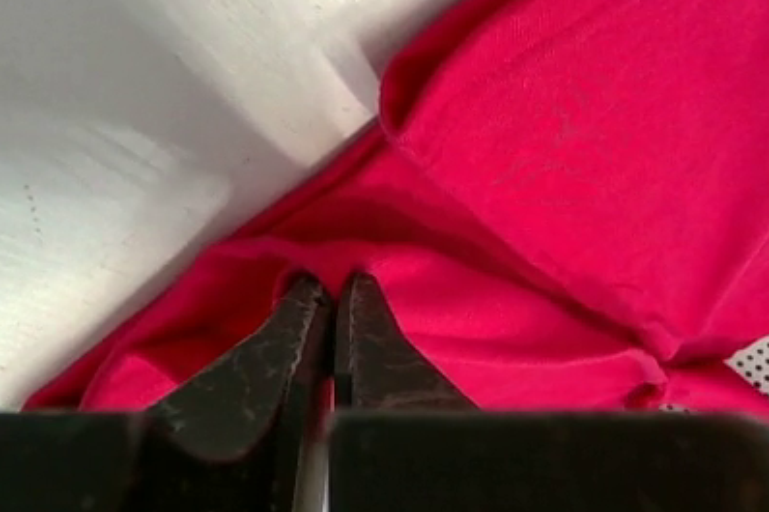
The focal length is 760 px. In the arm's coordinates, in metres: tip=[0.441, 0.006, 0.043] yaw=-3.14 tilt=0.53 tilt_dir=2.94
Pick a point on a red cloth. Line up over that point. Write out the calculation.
Red cloth: pixel (570, 190)
Going straight down, the gripper lands at: (299, 223)
Offset right in the picture ≈ 0.078 m
Offset up in the picture ≈ -0.039 m, ignoring height (the point only appears above the landing spot because of the viewpoint)
Picture right, in the arm's axes = (cos(yaw), sin(yaw)) = (cos(-3.14), sin(-3.14)) = (-1.000, -0.002)
Picture up, in the arm's axes = (-sin(yaw), cos(yaw)) = (0.002, -1.000)
Move = offset right × picture right + offset up × picture up = 0.078 × (-1.000, -0.002) + (-0.039) × (0.002, -1.000) = (-0.078, 0.039) m
Target = tip + move = (0.441, 0.006) + (-0.078, 0.039) = (0.363, 0.045) m
Distance to move = √((-0.078)² + 0.039²) = 0.087 m
Lined up already (within 0.02 m)? 0.087 ≥ 0.02, so no
